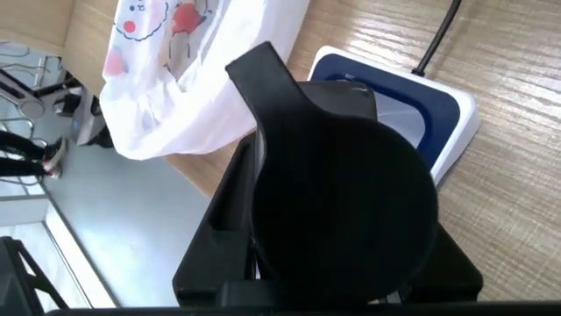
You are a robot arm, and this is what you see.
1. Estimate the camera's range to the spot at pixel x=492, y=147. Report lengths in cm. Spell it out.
Eighteen centimetres
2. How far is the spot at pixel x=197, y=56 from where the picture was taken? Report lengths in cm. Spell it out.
Thirty-three centimetres
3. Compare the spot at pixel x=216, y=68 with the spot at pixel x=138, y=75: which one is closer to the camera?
The spot at pixel x=216, y=68
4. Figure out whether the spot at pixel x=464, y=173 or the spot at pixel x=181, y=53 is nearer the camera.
The spot at pixel x=464, y=173
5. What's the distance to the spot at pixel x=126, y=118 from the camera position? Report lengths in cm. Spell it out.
Twenty-nine centimetres
